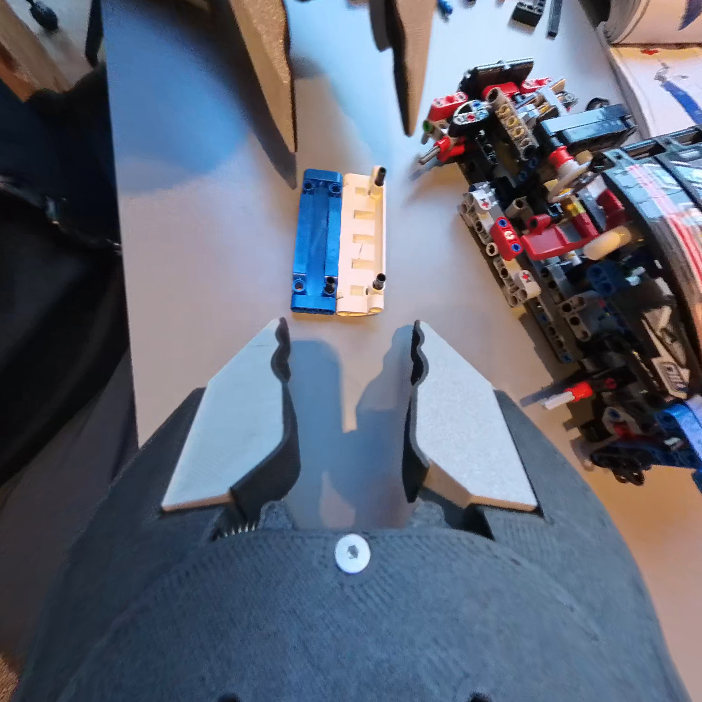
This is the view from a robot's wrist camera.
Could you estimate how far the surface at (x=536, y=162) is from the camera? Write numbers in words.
Fifteen centimetres.
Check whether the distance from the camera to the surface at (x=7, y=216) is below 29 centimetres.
Yes.
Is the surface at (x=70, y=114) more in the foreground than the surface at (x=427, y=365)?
No.
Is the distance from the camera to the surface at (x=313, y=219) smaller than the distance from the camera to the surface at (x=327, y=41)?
Yes.
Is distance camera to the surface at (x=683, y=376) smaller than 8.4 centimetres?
No.
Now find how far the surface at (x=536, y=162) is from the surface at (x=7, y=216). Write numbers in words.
Twenty-six centimetres.
